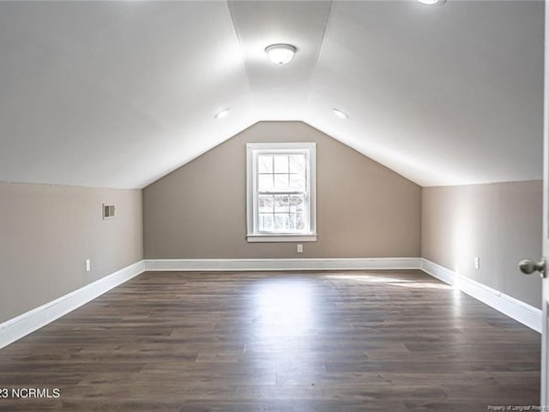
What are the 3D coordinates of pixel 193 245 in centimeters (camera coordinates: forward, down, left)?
(644, 60, 123)

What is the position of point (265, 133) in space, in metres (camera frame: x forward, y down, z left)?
(6.41, -1.10, 0.14)

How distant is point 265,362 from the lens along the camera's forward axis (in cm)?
283

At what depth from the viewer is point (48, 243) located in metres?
3.80

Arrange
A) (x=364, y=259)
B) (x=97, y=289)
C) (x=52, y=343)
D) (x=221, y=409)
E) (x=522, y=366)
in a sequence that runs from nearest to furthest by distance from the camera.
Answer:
1. (x=221, y=409)
2. (x=522, y=366)
3. (x=52, y=343)
4. (x=97, y=289)
5. (x=364, y=259)

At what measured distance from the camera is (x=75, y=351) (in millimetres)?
3061

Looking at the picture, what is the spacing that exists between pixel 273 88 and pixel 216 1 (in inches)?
79.6

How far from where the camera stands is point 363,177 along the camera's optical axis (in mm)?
6401

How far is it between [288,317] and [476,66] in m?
2.53

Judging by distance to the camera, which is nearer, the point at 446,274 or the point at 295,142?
the point at 446,274

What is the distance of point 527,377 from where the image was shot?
2.51 m

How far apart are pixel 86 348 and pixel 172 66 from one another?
216 centimetres

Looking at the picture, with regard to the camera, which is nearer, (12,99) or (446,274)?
(12,99)

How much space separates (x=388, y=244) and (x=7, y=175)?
5016 mm

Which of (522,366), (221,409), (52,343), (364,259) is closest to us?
(221,409)

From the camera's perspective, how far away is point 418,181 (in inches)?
243

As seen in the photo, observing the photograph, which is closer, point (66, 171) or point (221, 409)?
point (221, 409)

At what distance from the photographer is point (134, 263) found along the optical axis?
19.9 ft

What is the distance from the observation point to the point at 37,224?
362cm

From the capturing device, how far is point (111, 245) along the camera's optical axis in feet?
17.2

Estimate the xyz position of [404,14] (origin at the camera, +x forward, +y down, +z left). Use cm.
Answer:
(232, -106, -72)

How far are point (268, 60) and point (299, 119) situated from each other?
2.67 m

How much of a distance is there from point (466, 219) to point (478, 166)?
102 cm
